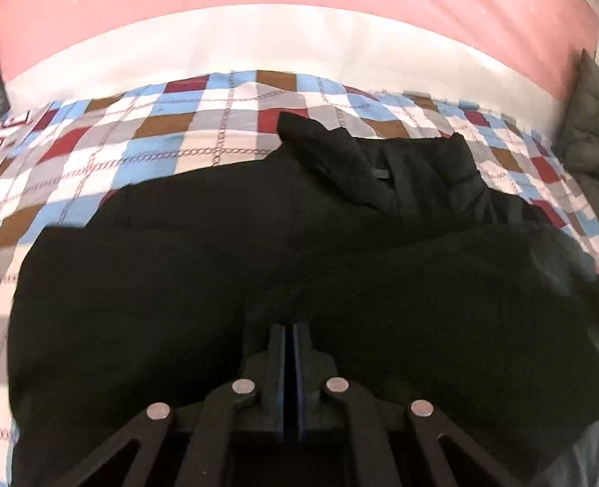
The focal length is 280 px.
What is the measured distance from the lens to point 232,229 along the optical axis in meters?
0.158

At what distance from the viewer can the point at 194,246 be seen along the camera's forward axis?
0.463 feet

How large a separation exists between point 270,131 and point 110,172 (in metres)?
0.198

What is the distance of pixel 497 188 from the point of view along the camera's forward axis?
346mm

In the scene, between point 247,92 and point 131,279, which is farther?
point 247,92

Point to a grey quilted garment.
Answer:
(595,131)

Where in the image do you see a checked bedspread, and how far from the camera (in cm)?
(163, 131), 29.5 cm

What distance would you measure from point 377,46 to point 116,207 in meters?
0.529

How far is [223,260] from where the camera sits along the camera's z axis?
140 mm

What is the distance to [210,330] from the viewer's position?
0.386 ft

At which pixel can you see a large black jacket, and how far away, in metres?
(242, 243), 0.152 metres

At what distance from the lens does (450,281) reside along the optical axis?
0.129m

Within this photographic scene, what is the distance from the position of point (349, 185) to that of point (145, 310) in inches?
5.91

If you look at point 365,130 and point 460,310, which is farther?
point 365,130

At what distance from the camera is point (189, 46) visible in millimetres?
379

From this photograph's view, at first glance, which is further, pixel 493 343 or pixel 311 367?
pixel 493 343

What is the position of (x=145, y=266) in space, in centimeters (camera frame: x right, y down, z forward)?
(-7.9, 1.1, 12.6)

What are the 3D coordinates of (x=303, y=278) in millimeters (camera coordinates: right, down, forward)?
(2, 18, 138)

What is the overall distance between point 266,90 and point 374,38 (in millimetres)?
252

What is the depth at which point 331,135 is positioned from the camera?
20.6 cm
